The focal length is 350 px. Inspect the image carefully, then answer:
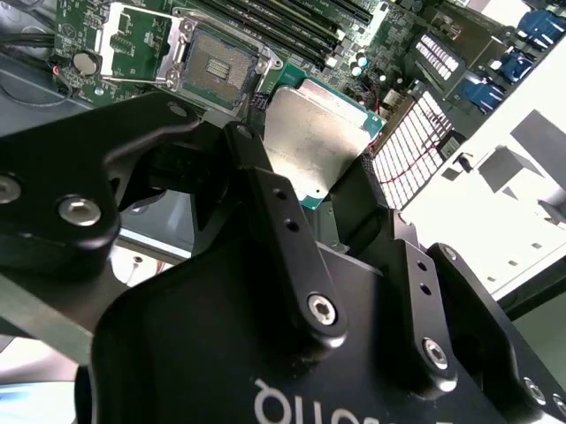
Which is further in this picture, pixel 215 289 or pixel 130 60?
pixel 130 60

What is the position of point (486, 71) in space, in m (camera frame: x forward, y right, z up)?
(0.208, 0.123, 0.084)

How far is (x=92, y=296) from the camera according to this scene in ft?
0.223

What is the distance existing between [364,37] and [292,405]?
12.16 inches

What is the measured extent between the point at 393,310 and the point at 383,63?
277mm

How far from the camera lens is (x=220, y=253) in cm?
8.0

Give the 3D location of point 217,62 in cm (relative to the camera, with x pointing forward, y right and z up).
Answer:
(31.6, -5.7, 13.4)

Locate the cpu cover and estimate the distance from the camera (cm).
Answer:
(133, 34), 30.6 cm

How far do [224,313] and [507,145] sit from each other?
40.4cm

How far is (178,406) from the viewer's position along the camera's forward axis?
0.052 meters

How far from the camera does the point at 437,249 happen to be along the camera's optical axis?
124 mm

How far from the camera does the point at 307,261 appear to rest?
0.077 metres

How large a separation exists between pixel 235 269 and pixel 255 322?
1.3cm

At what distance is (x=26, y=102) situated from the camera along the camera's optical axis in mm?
309

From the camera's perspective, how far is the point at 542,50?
188mm

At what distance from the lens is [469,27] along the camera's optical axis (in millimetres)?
222

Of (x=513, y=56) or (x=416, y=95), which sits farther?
(x=416, y=95)

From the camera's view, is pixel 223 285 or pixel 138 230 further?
pixel 138 230
